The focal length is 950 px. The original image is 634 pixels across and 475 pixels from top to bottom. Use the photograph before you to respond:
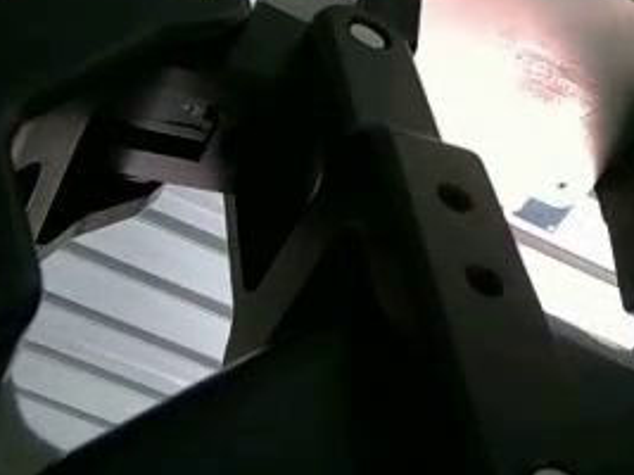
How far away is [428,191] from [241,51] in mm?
33

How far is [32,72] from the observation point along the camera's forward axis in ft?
0.28

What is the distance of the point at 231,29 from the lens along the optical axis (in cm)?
10.6

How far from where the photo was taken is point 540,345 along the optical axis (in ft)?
0.24

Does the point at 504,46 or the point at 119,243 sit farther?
the point at 119,243

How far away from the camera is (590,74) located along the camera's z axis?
0.450 feet

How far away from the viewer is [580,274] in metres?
0.45

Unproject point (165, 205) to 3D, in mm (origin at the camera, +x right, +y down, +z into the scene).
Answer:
(-72, -16, 470)

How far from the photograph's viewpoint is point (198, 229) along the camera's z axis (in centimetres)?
47.5

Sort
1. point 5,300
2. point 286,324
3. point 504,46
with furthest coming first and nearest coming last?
point 504,46 > point 286,324 > point 5,300

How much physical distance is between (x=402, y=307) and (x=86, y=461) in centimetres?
2.6

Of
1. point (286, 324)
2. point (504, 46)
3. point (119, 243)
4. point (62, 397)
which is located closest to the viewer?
point (286, 324)

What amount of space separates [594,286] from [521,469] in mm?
411

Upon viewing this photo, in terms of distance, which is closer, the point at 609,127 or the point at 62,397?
the point at 609,127

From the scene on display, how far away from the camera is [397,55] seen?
107mm

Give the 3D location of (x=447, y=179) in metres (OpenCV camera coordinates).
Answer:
(0.012, -0.005, 0.087)

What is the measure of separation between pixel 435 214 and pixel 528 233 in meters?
0.37

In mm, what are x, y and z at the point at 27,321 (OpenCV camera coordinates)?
(-20, 6, 69)

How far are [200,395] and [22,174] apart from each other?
3.3 cm

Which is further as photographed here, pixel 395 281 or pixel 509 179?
pixel 509 179

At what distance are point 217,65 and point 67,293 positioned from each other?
43.1 cm

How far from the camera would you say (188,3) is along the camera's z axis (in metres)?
0.10

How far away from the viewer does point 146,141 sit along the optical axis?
0.11 meters
